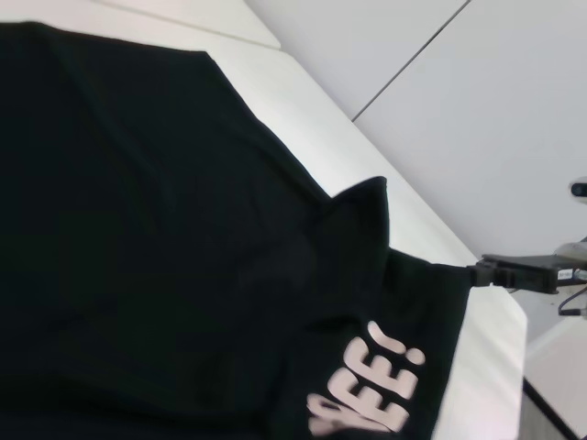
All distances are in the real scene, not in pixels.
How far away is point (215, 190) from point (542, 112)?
2.056 ft

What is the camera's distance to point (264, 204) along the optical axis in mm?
496

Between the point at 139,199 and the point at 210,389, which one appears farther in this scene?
the point at 139,199

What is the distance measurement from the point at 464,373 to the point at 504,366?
4.59 inches

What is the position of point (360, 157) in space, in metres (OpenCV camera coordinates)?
(0.111, -0.100, 0.846)

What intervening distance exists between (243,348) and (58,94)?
224 millimetres

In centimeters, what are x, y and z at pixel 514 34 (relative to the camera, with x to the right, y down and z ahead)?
(34.5, -28.9, 86.1)

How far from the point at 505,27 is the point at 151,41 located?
0.559m

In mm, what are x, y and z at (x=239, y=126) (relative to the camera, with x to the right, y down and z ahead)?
(-49, -100, 573)

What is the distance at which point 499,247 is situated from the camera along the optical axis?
928 mm

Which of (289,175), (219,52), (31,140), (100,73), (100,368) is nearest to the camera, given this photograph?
(100,368)

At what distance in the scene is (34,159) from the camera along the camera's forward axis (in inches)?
13.54

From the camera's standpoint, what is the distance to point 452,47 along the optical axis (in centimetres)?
89.8

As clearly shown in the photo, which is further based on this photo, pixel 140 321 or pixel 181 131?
pixel 181 131

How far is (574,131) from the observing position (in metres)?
0.853

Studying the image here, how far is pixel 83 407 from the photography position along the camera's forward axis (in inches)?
10.20

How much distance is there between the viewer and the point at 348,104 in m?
0.979

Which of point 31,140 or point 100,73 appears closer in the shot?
point 31,140

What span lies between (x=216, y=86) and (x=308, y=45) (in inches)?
16.82

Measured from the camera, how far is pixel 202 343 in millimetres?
333

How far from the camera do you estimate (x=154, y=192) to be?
1.301 ft

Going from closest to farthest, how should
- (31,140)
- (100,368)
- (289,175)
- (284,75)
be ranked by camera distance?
(100,368) < (31,140) < (289,175) < (284,75)

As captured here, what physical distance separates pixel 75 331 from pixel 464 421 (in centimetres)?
35.4
